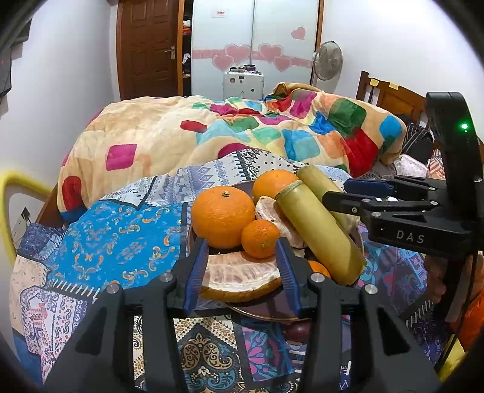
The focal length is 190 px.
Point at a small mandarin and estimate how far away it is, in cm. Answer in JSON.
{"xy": [260, 238], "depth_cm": 14.9}
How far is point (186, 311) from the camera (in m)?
0.06
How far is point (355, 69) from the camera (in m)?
1.19
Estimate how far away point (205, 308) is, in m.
0.14
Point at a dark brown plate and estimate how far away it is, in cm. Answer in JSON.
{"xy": [266, 316], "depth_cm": 12.1}
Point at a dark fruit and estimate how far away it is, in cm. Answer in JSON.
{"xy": [298, 331], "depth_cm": 11.6}
